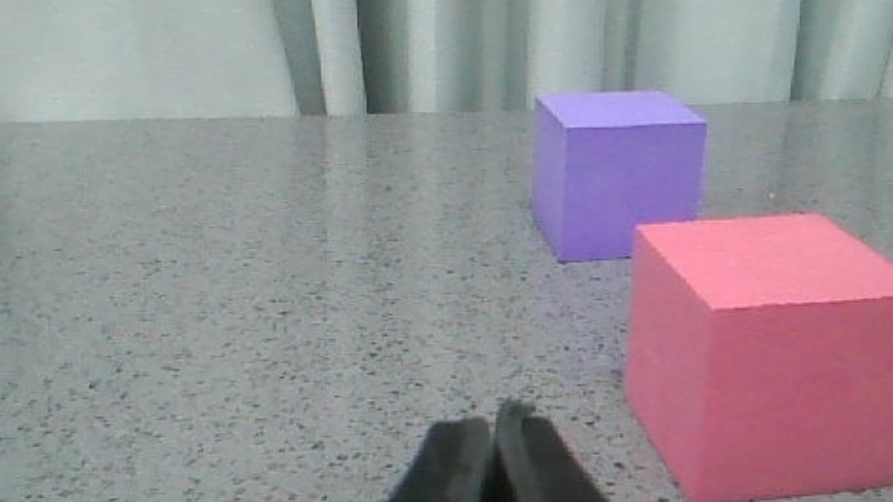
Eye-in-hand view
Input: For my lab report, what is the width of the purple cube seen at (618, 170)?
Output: 0.080 m
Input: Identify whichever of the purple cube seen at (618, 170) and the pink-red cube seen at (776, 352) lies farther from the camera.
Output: The purple cube
